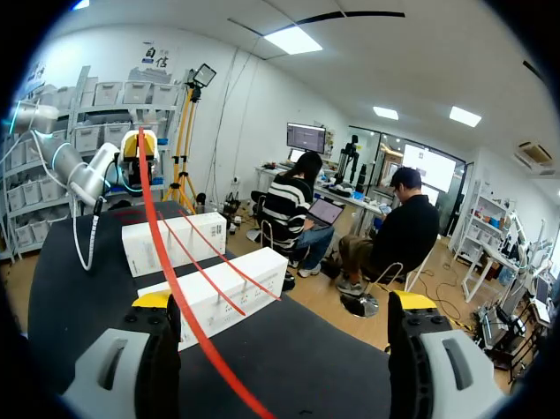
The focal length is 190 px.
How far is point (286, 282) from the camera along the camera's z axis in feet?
5.091

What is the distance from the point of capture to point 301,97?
3.439 meters

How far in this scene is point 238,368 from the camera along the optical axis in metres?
0.212

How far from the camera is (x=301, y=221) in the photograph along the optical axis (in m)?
1.138

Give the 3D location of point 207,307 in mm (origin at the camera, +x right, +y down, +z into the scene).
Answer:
(-109, 144, 233)

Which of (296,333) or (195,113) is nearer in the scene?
(296,333)

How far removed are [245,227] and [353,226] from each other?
4.656 feet

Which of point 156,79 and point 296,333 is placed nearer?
point 296,333

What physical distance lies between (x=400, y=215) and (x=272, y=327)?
99.9 centimetres

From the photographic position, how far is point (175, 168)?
169.7 centimetres

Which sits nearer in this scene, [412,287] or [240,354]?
[240,354]

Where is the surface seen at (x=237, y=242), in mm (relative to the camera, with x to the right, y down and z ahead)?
(-497, 376, 2096)

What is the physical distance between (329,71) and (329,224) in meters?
2.797

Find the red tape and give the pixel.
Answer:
(179, 301)

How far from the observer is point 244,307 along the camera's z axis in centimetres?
30.2

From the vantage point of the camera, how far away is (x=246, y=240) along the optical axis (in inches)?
85.85

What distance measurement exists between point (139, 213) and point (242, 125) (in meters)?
2.541

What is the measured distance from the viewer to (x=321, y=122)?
421.7 centimetres
